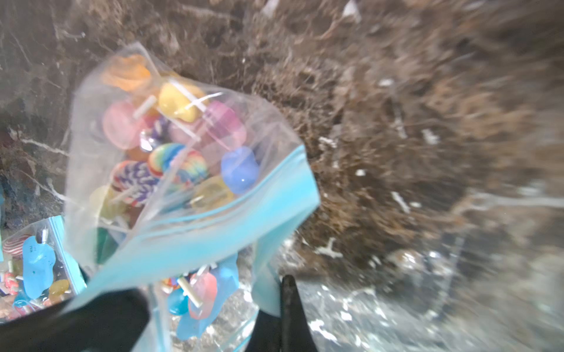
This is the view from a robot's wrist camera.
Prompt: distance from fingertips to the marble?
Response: approximately 3.9 inches

